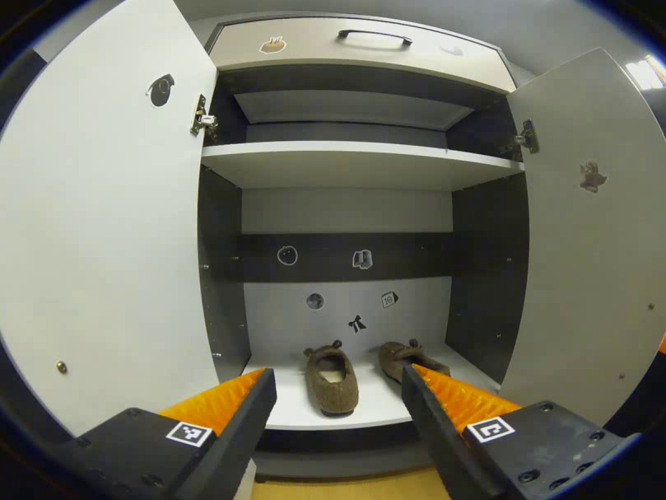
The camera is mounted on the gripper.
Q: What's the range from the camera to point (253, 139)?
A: 55.4cm
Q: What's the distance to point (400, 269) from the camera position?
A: 60.2cm
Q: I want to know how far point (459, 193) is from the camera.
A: 56.2cm
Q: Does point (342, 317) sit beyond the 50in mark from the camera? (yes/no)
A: no
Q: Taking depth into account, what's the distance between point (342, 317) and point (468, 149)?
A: 52.8cm
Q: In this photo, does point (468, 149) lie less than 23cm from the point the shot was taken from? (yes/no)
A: no
